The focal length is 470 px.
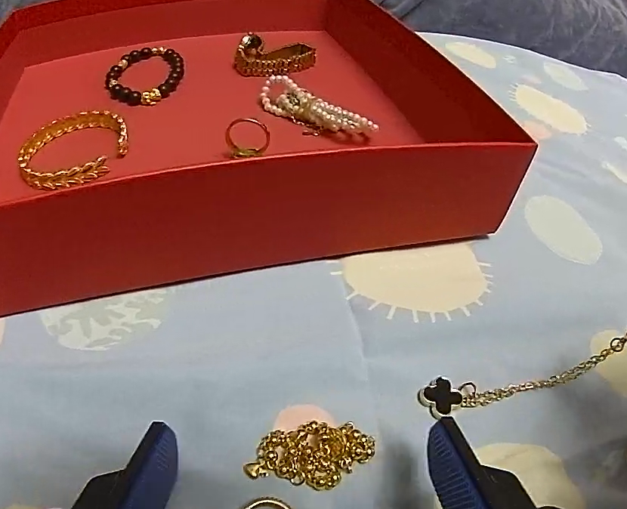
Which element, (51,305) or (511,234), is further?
(511,234)

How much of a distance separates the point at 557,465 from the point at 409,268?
94 mm

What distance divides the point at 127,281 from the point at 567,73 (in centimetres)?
44.3

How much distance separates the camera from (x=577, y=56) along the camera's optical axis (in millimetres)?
862

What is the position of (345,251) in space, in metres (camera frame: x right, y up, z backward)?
(0.012, 0.001, -0.179)

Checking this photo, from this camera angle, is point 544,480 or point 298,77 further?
point 298,77

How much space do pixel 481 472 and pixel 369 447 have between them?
49 millimetres

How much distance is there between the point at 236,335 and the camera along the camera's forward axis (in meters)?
0.152

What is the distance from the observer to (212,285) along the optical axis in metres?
0.165

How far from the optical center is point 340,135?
239 mm

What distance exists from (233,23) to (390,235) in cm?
23.6

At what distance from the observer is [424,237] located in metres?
0.187

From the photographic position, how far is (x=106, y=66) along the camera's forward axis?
10.99 inches

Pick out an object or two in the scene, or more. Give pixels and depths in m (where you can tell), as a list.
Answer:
- clover-charm gold chain (520, 389)
- desk (226, 364): 0.144 m

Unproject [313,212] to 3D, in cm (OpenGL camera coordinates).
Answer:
(0.0, 1.4, -15.8)

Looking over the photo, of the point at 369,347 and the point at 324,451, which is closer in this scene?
the point at 324,451

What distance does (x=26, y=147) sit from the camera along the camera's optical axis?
0.201 metres

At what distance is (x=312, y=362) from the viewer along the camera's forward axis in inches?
5.85
